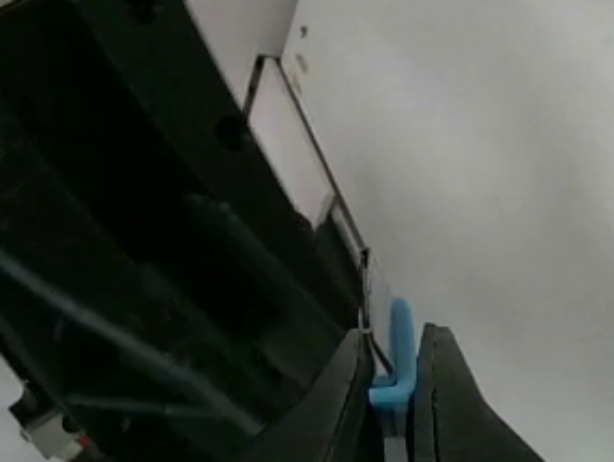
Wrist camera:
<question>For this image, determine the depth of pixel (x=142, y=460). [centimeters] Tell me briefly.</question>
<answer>Looking through the camera, pixel (x=142, y=460) is about 20.1 cm away.</answer>
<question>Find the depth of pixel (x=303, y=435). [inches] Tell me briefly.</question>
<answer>Relative to the camera, pixel (x=303, y=435) sits at a depth of 3.8 in.</answer>
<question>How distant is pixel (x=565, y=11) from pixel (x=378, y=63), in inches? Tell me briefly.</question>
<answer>Pixel (x=378, y=63) and pixel (x=565, y=11) are 7.4 in apart.</answer>
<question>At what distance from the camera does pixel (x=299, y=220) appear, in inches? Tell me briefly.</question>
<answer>Pixel (x=299, y=220) lies at roughly 7.2 in from the camera.</answer>
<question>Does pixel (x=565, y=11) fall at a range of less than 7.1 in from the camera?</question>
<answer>no</answer>
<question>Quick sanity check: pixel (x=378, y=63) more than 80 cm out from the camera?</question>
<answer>no</answer>
